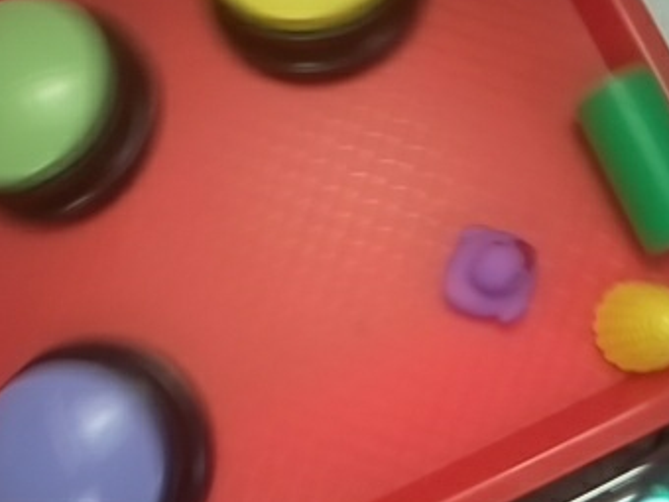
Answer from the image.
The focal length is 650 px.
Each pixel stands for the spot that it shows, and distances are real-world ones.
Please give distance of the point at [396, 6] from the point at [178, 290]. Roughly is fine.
approx. 13 centimeters
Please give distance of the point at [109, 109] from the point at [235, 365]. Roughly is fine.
approx. 10 centimeters
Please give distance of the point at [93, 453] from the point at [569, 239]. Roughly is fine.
approx. 18 centimeters
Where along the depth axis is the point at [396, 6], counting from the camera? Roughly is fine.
approx. 24 centimeters
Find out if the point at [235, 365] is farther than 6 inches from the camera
yes
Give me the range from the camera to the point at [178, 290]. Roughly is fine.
approx. 25 centimeters
